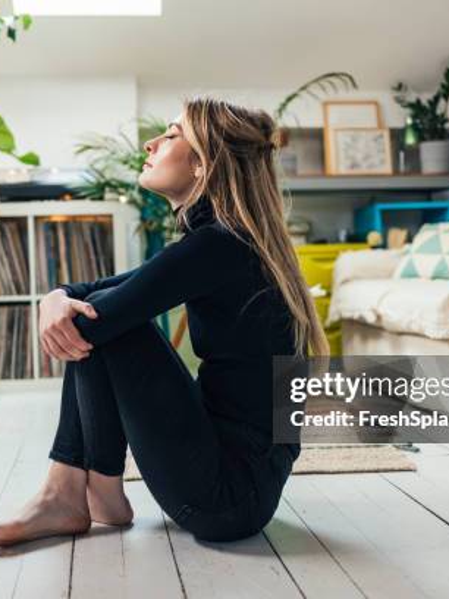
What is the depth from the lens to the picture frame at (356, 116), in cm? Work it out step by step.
Edge pixels: (322, 114), (382, 114)
True span parallel to the image plane ~ 32.1 cm
Apparent span = 382 - 322 = 60 px
Focal length ~ 790 px
Depth = focal length * true span / apparent span = 790 * 32.1 / 60 = 422.6 cm
